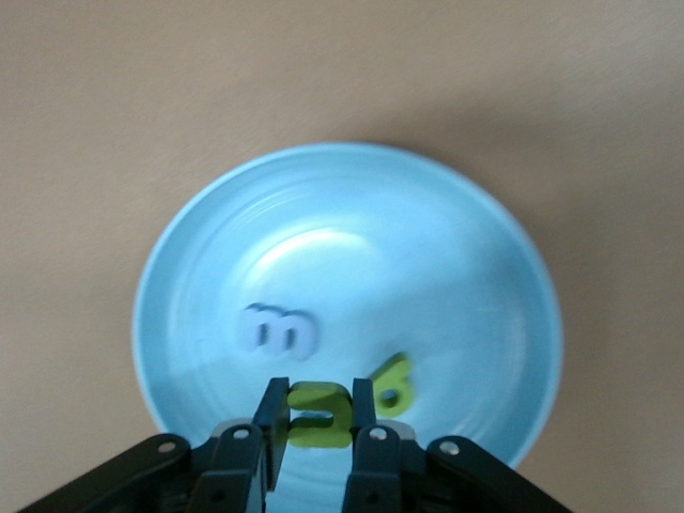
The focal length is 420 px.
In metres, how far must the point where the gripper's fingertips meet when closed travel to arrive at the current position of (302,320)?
0.055

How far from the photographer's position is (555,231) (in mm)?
198

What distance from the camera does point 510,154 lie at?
192 millimetres

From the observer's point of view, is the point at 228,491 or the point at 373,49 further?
the point at 373,49

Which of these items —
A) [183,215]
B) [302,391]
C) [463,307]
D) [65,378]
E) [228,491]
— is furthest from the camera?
[65,378]

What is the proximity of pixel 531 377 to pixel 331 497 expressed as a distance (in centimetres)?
12.7

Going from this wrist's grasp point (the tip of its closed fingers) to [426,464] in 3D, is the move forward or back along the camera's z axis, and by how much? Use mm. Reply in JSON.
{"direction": "back", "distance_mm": 53}

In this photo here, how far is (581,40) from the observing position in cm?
17.9

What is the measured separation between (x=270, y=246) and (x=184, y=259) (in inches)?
1.66

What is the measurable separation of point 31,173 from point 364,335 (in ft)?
0.629

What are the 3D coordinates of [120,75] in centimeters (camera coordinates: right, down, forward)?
(-10.8, -8.9, 19.8)

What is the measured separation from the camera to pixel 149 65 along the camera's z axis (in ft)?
0.642

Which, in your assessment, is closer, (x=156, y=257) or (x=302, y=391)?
(x=302, y=391)

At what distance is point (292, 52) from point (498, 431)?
0.208 meters

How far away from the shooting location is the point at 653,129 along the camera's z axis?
184 millimetres

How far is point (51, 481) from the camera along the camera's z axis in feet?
0.849

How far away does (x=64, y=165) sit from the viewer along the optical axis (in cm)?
21.0

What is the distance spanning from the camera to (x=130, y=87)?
19.9 cm

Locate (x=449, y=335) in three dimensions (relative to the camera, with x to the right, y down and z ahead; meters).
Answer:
(0.053, 0.038, 0.210)

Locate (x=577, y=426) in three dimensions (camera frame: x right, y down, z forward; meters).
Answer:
(0.125, 0.089, 0.220)

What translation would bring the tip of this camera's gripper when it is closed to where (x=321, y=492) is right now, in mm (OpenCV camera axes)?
(-3, 67, 66)

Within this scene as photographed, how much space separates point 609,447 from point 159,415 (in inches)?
9.38

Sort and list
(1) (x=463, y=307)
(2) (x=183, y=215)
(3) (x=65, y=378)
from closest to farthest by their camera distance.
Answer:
(2) (x=183, y=215) < (1) (x=463, y=307) < (3) (x=65, y=378)

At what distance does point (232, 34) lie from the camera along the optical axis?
19.0 centimetres

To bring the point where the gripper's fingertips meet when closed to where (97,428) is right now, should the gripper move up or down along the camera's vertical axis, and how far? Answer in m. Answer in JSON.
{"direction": "down", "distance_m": 0.038}

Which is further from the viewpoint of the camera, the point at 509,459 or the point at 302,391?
the point at 509,459

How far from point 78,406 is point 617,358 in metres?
0.302
